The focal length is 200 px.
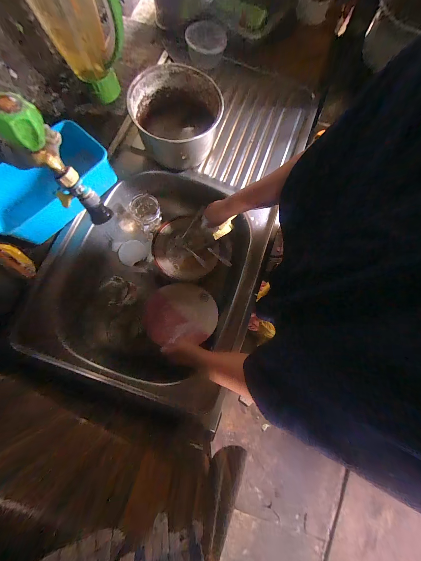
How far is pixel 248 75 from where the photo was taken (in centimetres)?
61.2

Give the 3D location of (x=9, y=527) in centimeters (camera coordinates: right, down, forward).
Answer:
(-17.0, 20.9, 16.9)

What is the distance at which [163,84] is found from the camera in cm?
48.2

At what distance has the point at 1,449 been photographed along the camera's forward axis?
22.1 centimetres

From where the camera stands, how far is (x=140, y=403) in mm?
449

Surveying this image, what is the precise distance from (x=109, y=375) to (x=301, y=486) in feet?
3.961

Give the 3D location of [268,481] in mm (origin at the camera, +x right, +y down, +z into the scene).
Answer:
(289, 1008, 1005)

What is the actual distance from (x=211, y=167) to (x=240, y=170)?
0.263 ft

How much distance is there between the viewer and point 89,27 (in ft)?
1.422

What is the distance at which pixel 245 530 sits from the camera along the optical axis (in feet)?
3.222

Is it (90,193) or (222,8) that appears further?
(222,8)

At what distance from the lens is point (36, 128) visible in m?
0.235

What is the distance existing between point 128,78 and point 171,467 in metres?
0.979

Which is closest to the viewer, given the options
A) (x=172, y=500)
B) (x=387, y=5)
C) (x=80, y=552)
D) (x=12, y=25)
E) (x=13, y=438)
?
(x=80, y=552)

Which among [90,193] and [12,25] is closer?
[90,193]

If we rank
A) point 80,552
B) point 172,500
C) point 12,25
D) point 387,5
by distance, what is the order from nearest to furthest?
point 80,552
point 172,500
point 12,25
point 387,5

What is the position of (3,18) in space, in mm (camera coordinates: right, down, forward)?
(-418, -529, 404)

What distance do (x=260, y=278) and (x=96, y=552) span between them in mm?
460

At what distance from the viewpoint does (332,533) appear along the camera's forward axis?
96.1 cm

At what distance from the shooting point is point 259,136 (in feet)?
1.907

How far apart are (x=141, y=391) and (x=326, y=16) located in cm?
130.3

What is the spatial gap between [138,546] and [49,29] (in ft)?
2.778

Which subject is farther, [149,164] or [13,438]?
[149,164]
